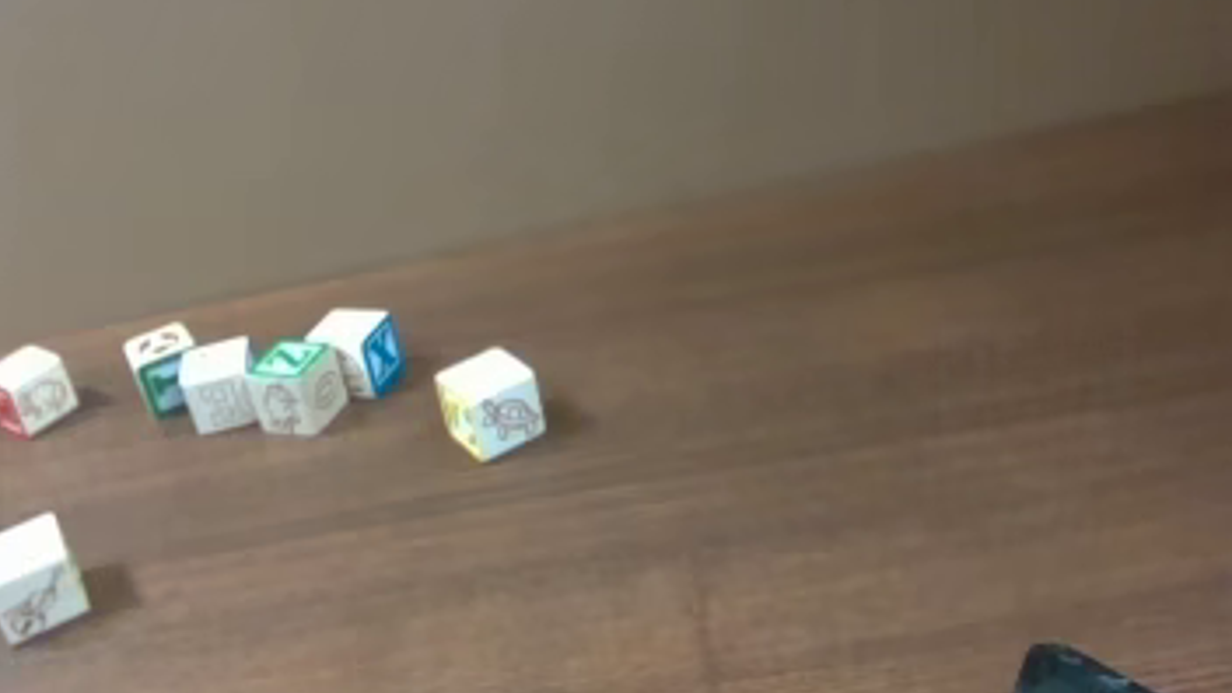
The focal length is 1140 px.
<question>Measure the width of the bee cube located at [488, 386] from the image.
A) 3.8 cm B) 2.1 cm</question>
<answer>A)</answer>
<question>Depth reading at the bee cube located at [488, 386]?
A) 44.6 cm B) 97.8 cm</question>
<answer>A)</answer>
